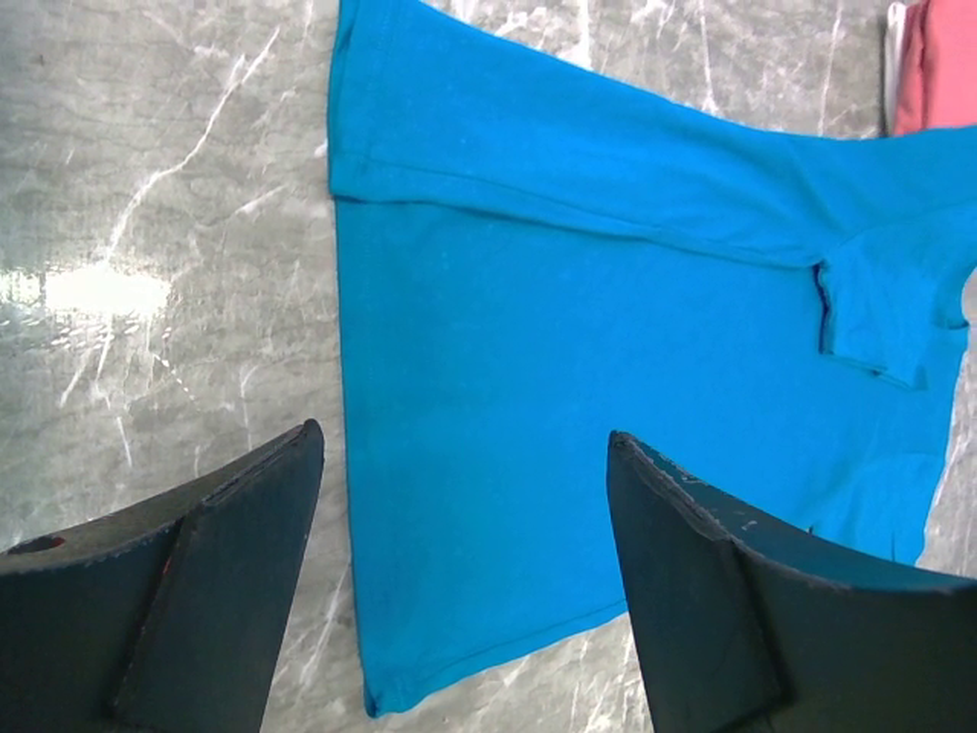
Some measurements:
> Estimate the distance from the fingertips to the teal t-shirt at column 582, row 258. Use centimetres. No need to be exact.
23cm
